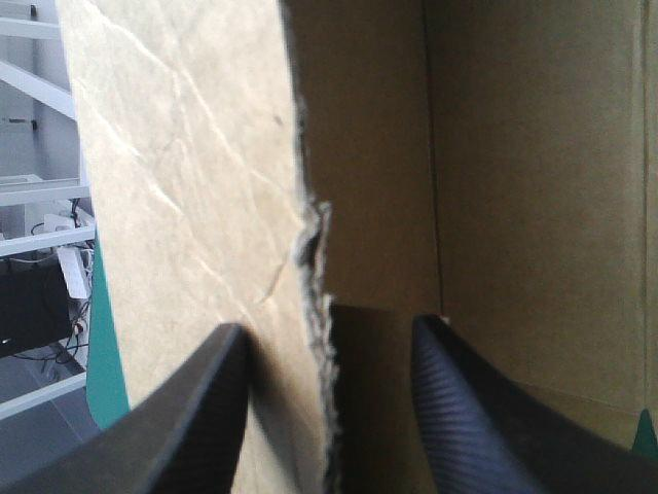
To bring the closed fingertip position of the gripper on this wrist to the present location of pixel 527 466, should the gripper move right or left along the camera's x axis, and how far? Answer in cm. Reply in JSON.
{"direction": "right", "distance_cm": 2.3}

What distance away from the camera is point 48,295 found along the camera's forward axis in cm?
261.7

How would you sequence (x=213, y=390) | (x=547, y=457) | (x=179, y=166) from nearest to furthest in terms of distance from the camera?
(x=547, y=457) → (x=213, y=390) → (x=179, y=166)

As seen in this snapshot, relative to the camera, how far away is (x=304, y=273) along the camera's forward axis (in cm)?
9.6

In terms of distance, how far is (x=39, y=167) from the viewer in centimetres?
313.4

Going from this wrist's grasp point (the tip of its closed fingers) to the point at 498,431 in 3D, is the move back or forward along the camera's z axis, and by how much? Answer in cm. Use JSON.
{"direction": "back", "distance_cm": 4.9}

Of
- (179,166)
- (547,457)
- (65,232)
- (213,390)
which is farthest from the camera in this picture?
(65,232)

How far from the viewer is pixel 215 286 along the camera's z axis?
0.122 metres

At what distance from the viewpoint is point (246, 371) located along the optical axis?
112 mm

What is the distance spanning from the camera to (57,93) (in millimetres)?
2634

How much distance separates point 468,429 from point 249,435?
64 mm

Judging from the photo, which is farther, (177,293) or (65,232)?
(65,232)

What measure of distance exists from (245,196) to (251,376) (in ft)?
0.136

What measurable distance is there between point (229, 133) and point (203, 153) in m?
0.012

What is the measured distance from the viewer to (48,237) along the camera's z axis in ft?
7.669

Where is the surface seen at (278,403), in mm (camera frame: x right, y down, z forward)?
(-10, 39, 110)

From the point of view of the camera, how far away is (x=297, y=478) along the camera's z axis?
11.0cm

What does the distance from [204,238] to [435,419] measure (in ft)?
0.212

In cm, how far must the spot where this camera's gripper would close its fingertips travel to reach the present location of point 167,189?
5.9

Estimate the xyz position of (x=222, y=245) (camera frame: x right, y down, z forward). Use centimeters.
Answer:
(-2.3, 0.5, 11.6)

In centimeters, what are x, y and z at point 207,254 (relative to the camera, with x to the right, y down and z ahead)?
(-2.8, 0.8, 12.2)

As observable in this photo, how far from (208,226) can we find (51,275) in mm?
2831

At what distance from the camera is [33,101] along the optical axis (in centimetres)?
315.2

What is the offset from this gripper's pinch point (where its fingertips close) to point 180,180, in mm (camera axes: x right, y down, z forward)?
(-37, -42, 5)

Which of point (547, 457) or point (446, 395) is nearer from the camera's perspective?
point (547, 457)

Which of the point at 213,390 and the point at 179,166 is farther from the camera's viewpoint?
the point at 179,166
